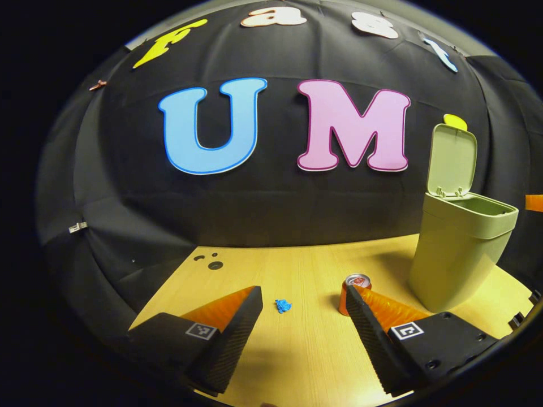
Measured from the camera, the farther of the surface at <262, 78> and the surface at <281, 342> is the surface at <262, 78>.
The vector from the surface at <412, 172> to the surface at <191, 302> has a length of 0.80 metres.
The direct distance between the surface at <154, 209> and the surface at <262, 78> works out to 0.60 metres.
